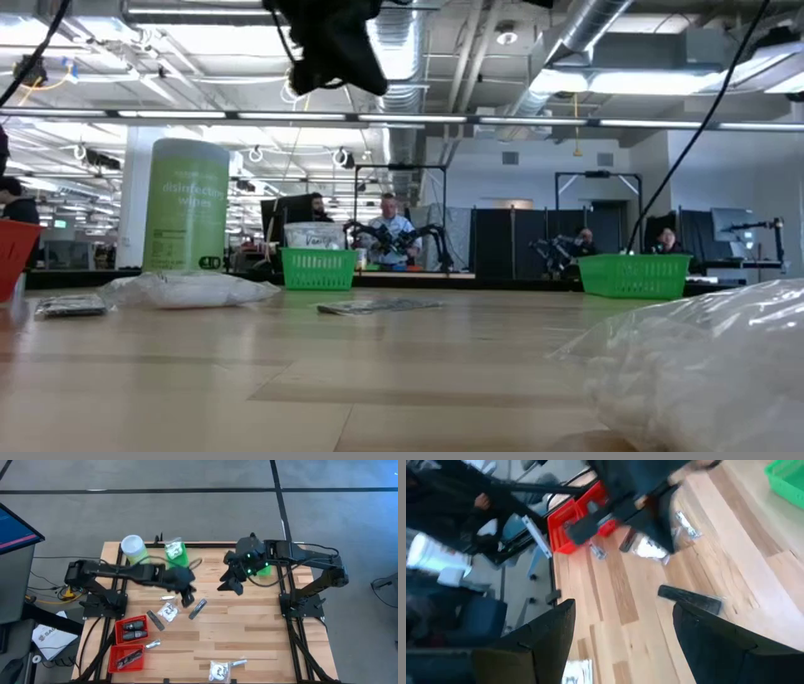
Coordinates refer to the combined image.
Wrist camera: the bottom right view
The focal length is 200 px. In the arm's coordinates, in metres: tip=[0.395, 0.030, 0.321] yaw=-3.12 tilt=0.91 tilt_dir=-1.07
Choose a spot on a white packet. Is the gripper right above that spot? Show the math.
White packet: pixel (650, 550)
Going straight down, the gripper lands at: (703, 646)
Gap right in the picture: about -0.074 m
Gap up in the picture: about 0.210 m
Picture right, in the arm's axes = (cos(yaw), sin(yaw)) = (cos(-3.12), sin(-3.12)) = (-1.000, -0.022)
Picture up, in the arm's axes = (-sin(yaw), cos(yaw)) = (0.022, -1.000)
Move = gap right * picture right + gap up * picture up = -0.074 * (-1.000, -0.022) + 0.210 * (0.022, -1.000) = (0.079, -0.208) m
New position = tip + move = (0.395, 0.030) + (0.079, -0.208) = (0.474, -0.178) m
Distance to move = sqrt(0.079^2 + (-0.208)^2) = 0.222 m
Lined up (within 0.02 m)? 0.222 >= 0.02, so no
